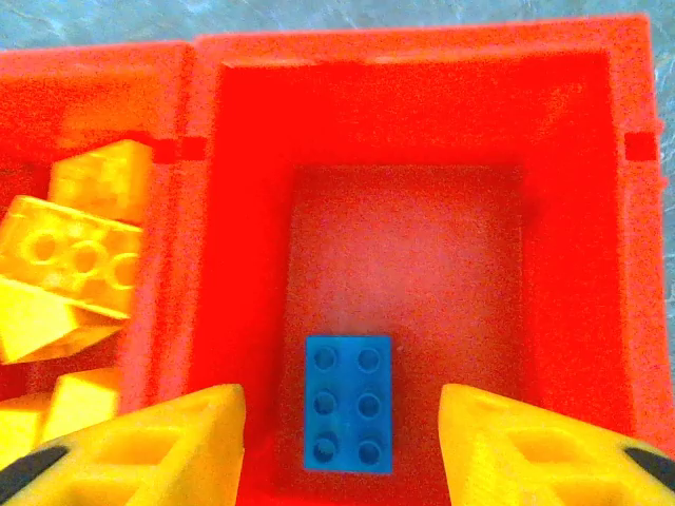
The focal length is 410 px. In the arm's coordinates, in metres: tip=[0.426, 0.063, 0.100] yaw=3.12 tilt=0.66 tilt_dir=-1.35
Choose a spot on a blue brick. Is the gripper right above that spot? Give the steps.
Blue brick: pixel (348, 402)
Spot straight below the gripper: (372, 376)
Offset right in the picture ≈ -0.008 m
Offset up in the picture ≈ -0.008 m
Picture right, in the arm's axes = (cos(yaw), sin(yaw)) = (cos(3.12), sin(3.12)) = (-1.000, 0.022)
Picture up, in the arm's axes = (-sin(yaw), cos(yaw)) = (-0.022, -1.000)
Move = offset right · picture right + offset up · picture up = -0.008 · (-1.000, 0.022) + (-0.008) · (-0.022, -1.000) = (0.008, 0.008) m
New position = tip + move = (0.426, 0.063) + (0.008, 0.008) = (0.434, 0.071) m
Length of the move = √(0.008² + 0.008²) = 0.011 m
Lined up (within 0.02 m)? 0.011 < 0.02, so yes
